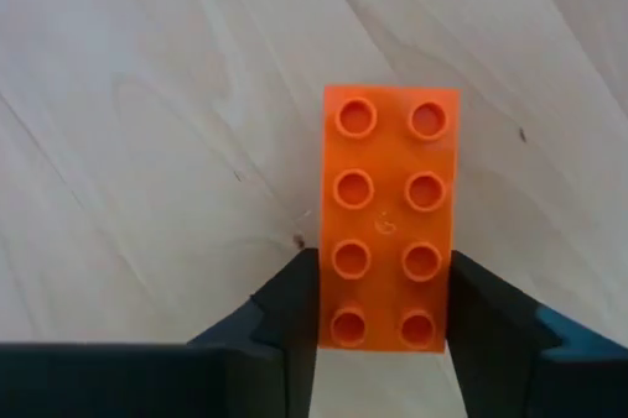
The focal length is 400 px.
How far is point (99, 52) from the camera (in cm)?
13.2
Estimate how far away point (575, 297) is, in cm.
13.1
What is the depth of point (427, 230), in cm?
9.6
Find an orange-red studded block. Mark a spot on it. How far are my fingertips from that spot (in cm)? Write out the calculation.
Where the fingertips would meet: pixel (385, 269), depth ≈ 11.0 cm
Orange-red studded block: pixel (389, 153), depth ≈ 9.5 cm
Ahead = object depth - fingertip depth = 9.5 - 11.0 = -1.5 cm
Right of the fingertips ≈ 0.0 cm
Down from the fingertips ≈ -3.0 cm
Total distance = sqrt(ahead^2 + right^2 + down^2) = sqrt((-1.5)^2 + 0.0^2 + (-3.0)^2) = 3.4 cm
